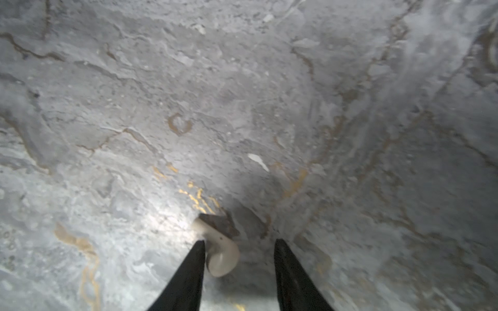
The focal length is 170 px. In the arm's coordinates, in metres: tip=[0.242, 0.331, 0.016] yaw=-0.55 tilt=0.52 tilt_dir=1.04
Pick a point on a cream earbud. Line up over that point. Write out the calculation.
Cream earbud: at (221, 256)
Going straight down, the gripper lands at: (242, 246)
Error right in the picture ≈ -0.013 m
Error up in the picture ≈ -0.004 m
Picture right, in the arm's axes = (cos(yaw), sin(yaw)) = (cos(-0.55), sin(-0.55)) = (0.853, -0.523)
Picture up, in the arm's axes = (-sin(yaw), cos(yaw)) = (0.523, 0.853)
Move = error right * picture right + error up * picture up = -0.013 * (0.853, -0.523) + (-0.004) * (0.523, 0.853) = (-0.013, 0.003) m
Target = tip + move = (0.242, 0.331) + (-0.013, 0.003) = (0.229, 0.334) m
Length of the move = sqrt((-0.013)^2 + 0.003^2) = 0.013 m
Lined up before the move (within 0.02 m)? 0.013 < 0.02, so yes
